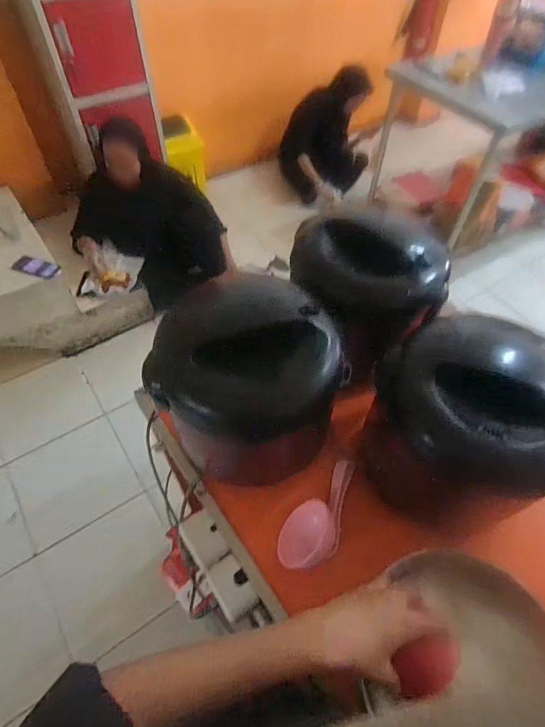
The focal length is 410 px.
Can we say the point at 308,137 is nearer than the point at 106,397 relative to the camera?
No

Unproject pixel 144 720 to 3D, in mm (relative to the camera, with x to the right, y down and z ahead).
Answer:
(-101, 283, 313)

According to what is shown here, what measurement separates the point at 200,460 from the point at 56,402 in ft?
4.847

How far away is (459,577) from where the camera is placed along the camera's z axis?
478 millimetres

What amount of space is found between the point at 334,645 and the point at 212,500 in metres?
0.325

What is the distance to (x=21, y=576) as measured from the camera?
52.84 inches

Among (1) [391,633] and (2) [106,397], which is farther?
(2) [106,397]

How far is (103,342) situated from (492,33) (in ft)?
7.466

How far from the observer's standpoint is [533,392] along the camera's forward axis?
507 mm

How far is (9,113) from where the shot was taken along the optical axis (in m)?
1.787

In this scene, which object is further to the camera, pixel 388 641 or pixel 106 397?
pixel 106 397

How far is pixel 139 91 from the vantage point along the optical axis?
71.68 inches

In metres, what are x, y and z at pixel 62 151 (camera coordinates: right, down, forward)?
(-1.027, -1.036, 2.056)

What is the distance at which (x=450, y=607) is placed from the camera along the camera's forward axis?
46.7cm

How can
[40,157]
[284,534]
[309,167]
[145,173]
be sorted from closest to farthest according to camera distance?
[284,534], [145,173], [40,157], [309,167]

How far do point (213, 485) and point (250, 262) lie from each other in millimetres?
1953

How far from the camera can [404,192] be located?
7.545 feet

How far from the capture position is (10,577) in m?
1.348

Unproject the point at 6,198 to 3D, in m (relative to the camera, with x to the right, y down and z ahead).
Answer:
(-1.134, -0.702, 1.790)

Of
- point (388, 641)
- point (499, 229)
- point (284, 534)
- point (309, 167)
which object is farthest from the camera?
point (309, 167)

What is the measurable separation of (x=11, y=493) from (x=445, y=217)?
7.212 feet

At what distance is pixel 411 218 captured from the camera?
2340 mm

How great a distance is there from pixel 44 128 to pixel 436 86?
1815mm
